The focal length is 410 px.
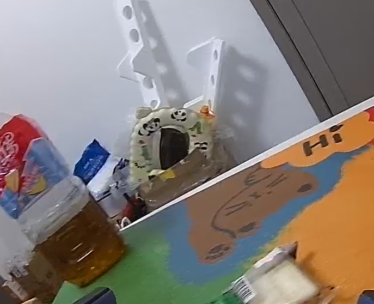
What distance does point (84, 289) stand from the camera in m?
0.530

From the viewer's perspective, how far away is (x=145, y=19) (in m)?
1.845

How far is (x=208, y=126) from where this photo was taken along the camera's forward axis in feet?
5.597

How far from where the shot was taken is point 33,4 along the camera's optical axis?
6.257 ft

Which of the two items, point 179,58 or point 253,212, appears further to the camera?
point 179,58

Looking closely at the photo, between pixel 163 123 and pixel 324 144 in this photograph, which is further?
pixel 163 123

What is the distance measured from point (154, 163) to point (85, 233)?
1275mm

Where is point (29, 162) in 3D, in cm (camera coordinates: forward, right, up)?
(48.6, -19.8, -1.0)

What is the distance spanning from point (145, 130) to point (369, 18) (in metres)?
1.114

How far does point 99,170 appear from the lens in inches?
84.34

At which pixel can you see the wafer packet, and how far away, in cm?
[282, 292], 25.9 cm

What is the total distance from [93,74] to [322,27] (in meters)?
1.127

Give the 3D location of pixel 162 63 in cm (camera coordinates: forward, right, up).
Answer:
(190.7, -12.0, 41.8)

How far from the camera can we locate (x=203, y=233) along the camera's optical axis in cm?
45.6

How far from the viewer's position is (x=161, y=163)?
1.805m

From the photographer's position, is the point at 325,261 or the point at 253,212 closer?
the point at 325,261

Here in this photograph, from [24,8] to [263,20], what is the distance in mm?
1215

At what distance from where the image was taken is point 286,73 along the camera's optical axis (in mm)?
1834
